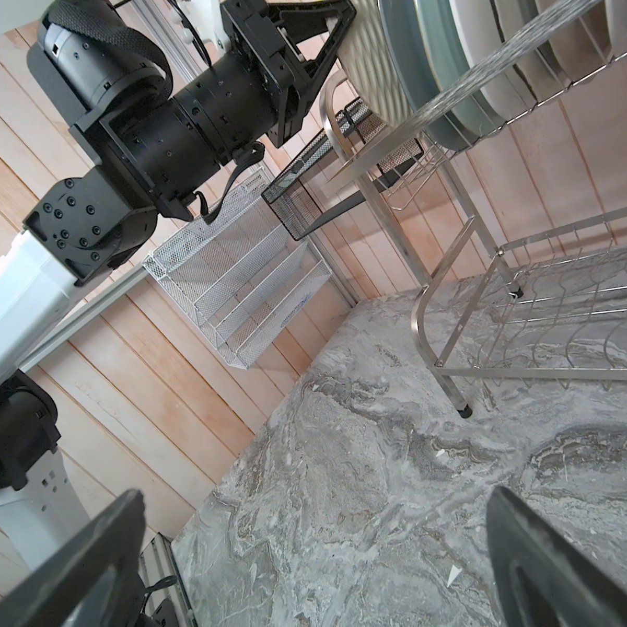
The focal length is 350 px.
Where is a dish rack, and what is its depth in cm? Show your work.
Pixel: (231, 268)
Edge pixels: (189, 318), (289, 237)
Size in the image = √((289 − 189)² + (318 − 237)²) = 129 px
Actual size ≈ 30.1 cm
Depth = focal length × actual size / size in the image = 350 × 30.1 / 129 = 81.7 cm
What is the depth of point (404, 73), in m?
0.26
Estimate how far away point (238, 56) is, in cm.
25.0
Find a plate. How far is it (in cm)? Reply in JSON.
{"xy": [510, 99], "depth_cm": 26.3}
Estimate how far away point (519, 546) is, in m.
0.08
